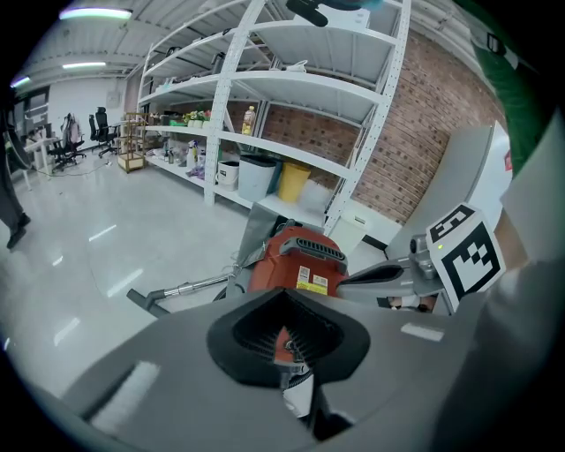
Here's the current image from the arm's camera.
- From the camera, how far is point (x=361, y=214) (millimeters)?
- About 1254 mm
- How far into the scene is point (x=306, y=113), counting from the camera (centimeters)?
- About 103.9 cm
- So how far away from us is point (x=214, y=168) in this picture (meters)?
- About 0.902 m
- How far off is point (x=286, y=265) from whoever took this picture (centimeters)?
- About 24.1 cm
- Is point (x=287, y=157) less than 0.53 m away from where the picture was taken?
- No
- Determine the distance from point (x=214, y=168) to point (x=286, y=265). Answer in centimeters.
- About 97.5 cm
